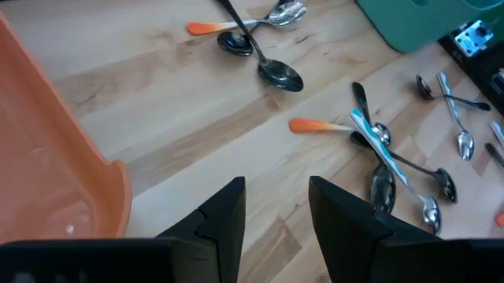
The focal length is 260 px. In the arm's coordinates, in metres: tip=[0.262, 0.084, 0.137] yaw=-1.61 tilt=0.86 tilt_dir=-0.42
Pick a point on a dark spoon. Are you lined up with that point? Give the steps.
Dark spoon: pixel (442, 176)
Going straight down, the gripper lands at: (203, 227)
Offset right in the picture ≈ 0.329 m
Offset up in the picture ≈ 0.082 m
Picture right, in the arm's axes = (cos(yaw), sin(yaw)) = (cos(-1.61), sin(-1.61)) = (-0.039, -0.999)
Picture up, in the arm's axes = (-sin(yaw), cos(yaw)) = (0.999, -0.039)
Move = offset right × picture right + offset up × picture up = 0.329 × (-0.039, -0.999) + 0.082 × (0.999, -0.039) = (0.069, -0.332) m
Target = tip + move = (0.262, 0.084) + (0.069, -0.332) = (0.331, -0.248) m
Distance to move = √(0.069² + (-0.332)²) = 0.339 m
Lined up (within 0.02 m)? 0.339 ≥ 0.02, so no
